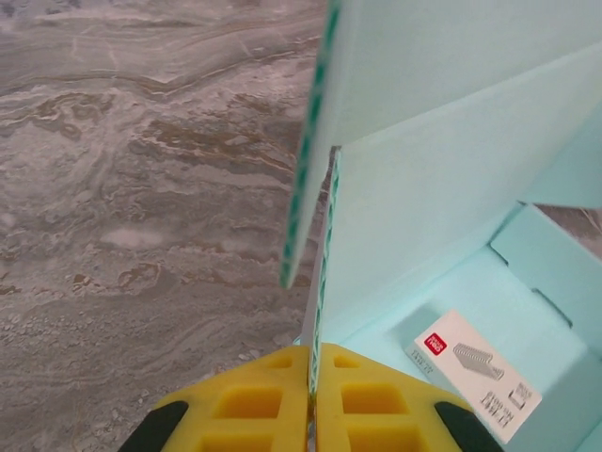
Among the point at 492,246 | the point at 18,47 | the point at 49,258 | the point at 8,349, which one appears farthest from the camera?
the point at 18,47

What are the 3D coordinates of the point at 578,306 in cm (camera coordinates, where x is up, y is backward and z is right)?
(-4.4, -20.0, 15.0)

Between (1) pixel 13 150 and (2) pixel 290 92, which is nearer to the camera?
(1) pixel 13 150

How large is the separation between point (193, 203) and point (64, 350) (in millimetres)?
101

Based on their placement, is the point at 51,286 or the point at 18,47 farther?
the point at 18,47

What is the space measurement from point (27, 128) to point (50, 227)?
8.7 centimetres

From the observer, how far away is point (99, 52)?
297 mm

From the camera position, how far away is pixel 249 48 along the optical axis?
1.058 feet

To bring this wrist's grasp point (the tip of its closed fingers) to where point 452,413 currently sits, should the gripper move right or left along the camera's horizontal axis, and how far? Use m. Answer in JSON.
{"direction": "right", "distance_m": 0.022}

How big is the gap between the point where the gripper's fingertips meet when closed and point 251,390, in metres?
0.026

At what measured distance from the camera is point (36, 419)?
15.7cm

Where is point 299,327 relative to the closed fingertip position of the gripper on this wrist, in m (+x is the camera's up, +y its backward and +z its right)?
(-0.017, -0.098, -0.004)

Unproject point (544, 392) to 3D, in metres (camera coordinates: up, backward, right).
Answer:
(-0.084, -0.186, 0.122)

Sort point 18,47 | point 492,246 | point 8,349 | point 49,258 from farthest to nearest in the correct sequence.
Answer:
point 18,47 → point 492,246 → point 49,258 → point 8,349

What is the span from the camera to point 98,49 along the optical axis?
0.300 meters

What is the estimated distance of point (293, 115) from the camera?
0.918ft

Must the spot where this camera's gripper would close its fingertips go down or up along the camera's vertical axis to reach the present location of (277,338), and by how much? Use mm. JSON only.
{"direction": "down", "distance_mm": 22}

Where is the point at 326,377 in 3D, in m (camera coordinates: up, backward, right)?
(-0.029, -0.072, 0.004)

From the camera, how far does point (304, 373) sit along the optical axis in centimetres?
7.3

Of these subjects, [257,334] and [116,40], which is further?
[116,40]

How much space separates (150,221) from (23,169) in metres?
0.091

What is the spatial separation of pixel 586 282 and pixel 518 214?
4.8 cm

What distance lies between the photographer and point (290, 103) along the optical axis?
287 millimetres

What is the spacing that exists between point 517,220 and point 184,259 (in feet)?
0.632

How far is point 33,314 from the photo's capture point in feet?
0.591

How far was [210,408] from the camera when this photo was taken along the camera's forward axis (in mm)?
62

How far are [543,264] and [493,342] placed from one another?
5.5 cm
